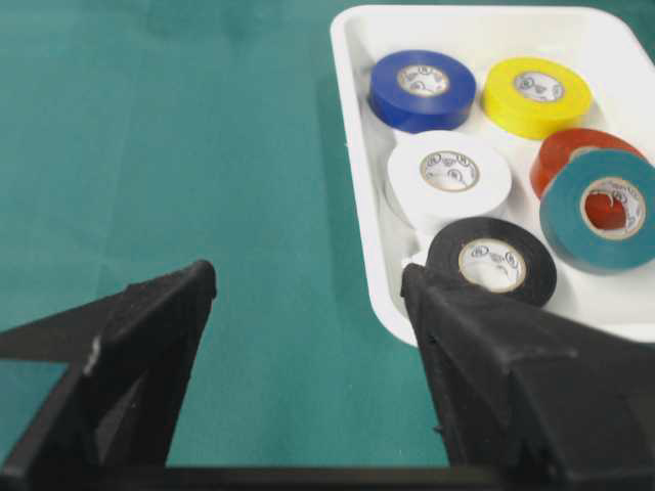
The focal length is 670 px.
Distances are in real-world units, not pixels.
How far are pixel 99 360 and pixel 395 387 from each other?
0.26 m

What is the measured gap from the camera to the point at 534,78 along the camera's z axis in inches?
18.91

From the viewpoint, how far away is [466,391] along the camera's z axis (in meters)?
0.13

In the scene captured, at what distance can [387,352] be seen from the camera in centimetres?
35.1

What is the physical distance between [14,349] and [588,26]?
51.0cm

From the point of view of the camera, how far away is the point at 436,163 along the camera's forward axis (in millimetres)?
424

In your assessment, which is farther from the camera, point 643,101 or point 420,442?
point 643,101

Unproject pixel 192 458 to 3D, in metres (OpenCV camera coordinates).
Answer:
(-0.061, 0.094, 0.309)

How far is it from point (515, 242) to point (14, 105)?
0.35 meters

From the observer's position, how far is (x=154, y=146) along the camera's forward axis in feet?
1.45

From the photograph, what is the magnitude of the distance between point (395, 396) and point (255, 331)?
0.08 metres

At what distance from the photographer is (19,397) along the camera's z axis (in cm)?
8.0

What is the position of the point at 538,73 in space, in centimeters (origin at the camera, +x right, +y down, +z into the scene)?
(15.5, -13.2, 47.9)

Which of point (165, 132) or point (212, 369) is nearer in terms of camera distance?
point (212, 369)

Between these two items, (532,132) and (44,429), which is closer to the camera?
(44,429)

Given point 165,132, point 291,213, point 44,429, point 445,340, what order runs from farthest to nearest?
point 165,132, point 291,213, point 445,340, point 44,429

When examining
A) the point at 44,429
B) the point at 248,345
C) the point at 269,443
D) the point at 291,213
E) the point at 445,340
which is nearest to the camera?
the point at 44,429

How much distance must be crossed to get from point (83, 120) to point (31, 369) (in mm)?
406

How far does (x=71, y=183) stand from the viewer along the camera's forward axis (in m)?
0.42

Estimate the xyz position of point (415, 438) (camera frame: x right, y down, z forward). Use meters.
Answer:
(0.044, 0.088, 0.321)

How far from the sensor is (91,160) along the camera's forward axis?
43.2cm

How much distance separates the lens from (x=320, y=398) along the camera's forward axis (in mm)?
332

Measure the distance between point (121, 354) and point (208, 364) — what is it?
0.25 metres
